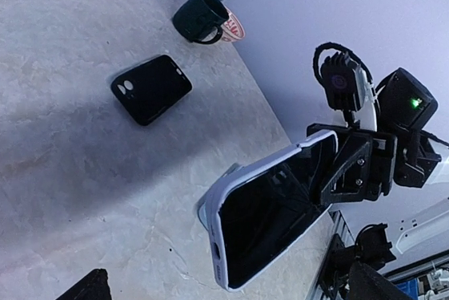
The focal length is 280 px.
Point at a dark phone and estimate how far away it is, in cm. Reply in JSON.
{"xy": [149, 88], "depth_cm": 39.0}
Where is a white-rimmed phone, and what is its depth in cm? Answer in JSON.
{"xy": [261, 208], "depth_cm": 17.1}
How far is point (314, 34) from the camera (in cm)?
69.8
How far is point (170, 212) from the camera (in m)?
0.327
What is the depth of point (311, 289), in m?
0.481
